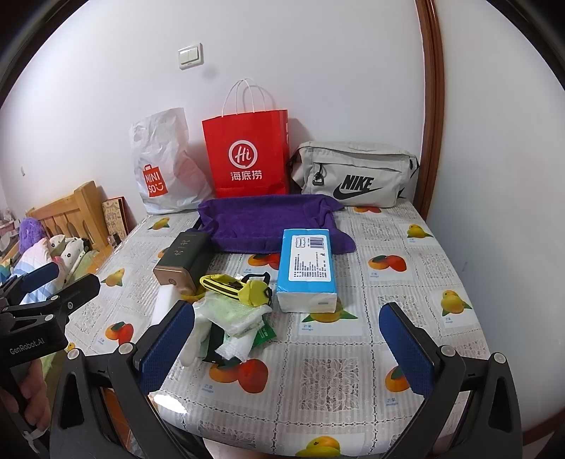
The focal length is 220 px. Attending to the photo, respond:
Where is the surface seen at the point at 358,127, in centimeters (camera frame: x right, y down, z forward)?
(23.3, -36.8, 61.6)

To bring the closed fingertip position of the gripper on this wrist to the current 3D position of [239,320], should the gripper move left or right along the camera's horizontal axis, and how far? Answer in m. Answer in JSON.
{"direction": "left", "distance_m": 0.064}

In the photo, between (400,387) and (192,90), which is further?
(192,90)

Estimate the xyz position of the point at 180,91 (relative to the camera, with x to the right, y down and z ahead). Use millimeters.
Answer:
(-368, -514, 557)

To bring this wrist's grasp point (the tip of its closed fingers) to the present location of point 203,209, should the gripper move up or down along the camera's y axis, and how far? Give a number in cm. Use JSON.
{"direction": "up", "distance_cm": 12.2}

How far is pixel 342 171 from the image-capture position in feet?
1.850

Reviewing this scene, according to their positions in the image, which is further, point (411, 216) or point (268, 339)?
point (411, 216)

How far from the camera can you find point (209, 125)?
0.531 m

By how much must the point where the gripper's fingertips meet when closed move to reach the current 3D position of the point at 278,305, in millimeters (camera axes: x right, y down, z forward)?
(-15, 73, 224)

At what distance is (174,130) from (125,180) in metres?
0.494

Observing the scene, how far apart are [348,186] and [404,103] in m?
0.383

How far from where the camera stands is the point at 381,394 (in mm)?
214

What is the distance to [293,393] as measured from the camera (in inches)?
9.13

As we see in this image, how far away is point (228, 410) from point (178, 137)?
0.631 metres

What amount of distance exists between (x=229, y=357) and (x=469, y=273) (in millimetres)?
636

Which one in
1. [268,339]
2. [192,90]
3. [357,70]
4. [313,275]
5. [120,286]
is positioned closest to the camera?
[268,339]

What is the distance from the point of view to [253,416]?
203 mm

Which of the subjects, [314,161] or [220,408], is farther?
[314,161]

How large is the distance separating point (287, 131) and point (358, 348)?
0.595 meters

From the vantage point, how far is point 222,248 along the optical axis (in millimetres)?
455

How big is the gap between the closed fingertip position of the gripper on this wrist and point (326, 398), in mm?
198

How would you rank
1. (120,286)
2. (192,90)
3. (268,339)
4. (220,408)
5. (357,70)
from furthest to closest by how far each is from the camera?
(192,90)
(357,70)
(120,286)
(268,339)
(220,408)

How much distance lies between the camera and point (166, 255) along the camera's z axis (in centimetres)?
37.5

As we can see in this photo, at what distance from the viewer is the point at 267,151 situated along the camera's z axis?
56.5 centimetres

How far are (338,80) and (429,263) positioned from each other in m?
0.583

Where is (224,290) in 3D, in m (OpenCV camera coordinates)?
(-0.091, 0.072, 0.298)

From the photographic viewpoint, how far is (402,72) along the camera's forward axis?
18.84 inches
